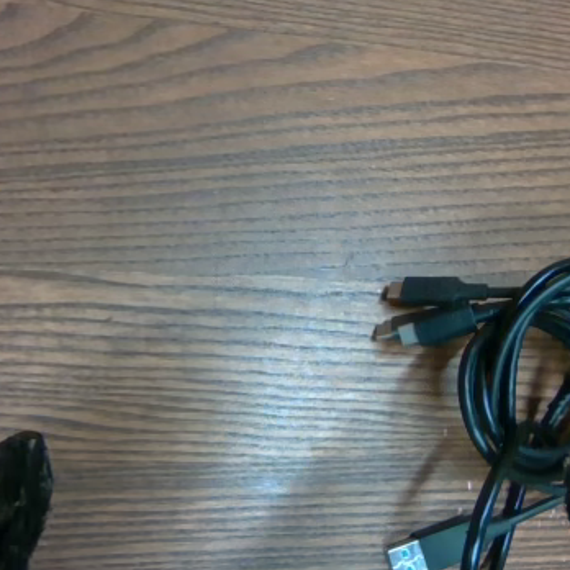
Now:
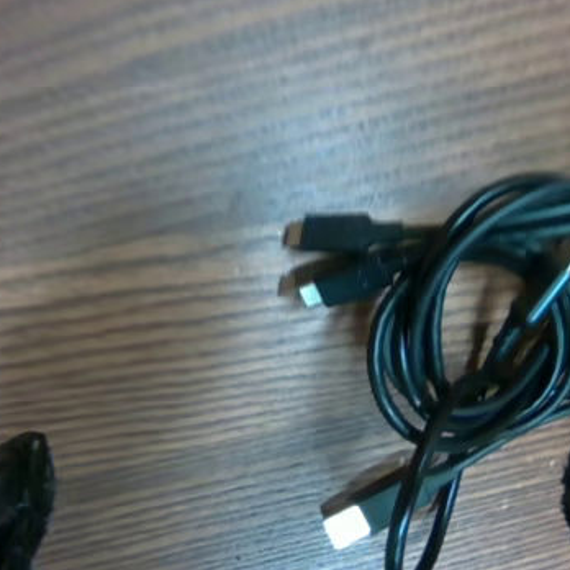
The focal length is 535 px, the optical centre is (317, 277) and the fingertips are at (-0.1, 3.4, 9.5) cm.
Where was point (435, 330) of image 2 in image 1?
[511, 376]
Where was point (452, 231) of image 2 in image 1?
[533, 289]
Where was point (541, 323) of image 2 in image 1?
out of view
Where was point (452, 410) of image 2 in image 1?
[519, 447]
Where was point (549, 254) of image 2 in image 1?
out of view
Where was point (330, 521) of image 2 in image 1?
[392, 553]
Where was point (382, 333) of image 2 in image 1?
[469, 371]
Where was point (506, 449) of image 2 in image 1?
[553, 518]
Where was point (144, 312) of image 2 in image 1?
[264, 332]
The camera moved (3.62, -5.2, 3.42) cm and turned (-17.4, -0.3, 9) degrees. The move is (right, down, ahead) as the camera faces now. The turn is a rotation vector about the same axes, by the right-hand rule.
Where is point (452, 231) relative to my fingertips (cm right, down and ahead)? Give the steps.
Match in image 1: (533, 289)
Lens distortion: small
With the camera's turn undone = (533, 289) rotated by (17.4, 0.3, -9) degrees = (533, 86)
Shift in y = 86 - 231 = -145 px
Pixels from centre = 86 - 277 = -191 px
Depth = (focal length * move down - pixels from centre * move ahead) / shift = (535 * (-5.2) - (-191) * 3.42) / (-145) = (-2782 - (-653.22)) / (-145) = -2128.78 / (-145) = 14.7 cm
Right of the camera = (x - centre x) * depth / focal length = (452 - 317) * 14.7 / 535 = 3.7 cm
Down from the camera = (y - centre y) * depth / focal length = (231 - 277) * 14.7 / 535 = -1.3 cm
Offset = (right, down, depth) - fingertips = (3.7, -1.3, 14.7) - (-0.1, 3.4, 9.5) = (3.8, -4.7, 5.2) cm
Between the fingers? no
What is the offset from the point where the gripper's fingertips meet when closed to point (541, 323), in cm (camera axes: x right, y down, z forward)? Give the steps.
Match in image 1: out of view, so can't triangulate
Estimated depth: about 19.2 cm
Right of the camera = (x - centre x) * depth / focal length = (541 - 317) * 19.2 / 535 = 8.0 cm
Down from the camera = (y - centre y) * depth / focal length = (323 - 277) * 19.2 / 535 = 1.7 cm
Offset = (right, down, depth) - fingertips = (8.0, 1.7, 19.2) - (-0.1, 3.4, 9.5) = (8.1, -1.7, 9.7) cm
Between the fingers? no
